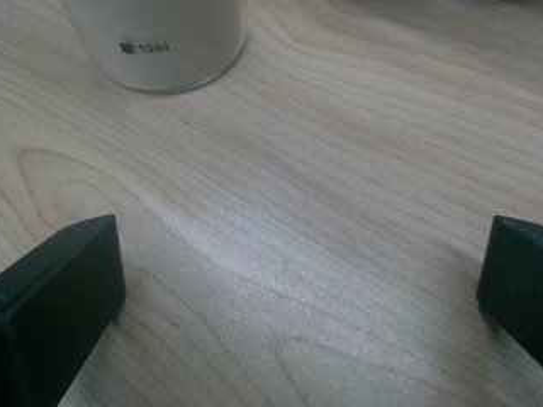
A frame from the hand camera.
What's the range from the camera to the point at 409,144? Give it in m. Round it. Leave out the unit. 0.12
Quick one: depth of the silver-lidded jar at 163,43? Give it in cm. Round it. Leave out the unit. 11
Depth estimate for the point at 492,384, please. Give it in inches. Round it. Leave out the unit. 4
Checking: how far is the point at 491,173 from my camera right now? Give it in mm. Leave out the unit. 118
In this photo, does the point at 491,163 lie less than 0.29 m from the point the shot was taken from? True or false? true
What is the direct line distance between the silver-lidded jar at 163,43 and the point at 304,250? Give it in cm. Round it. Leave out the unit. 8
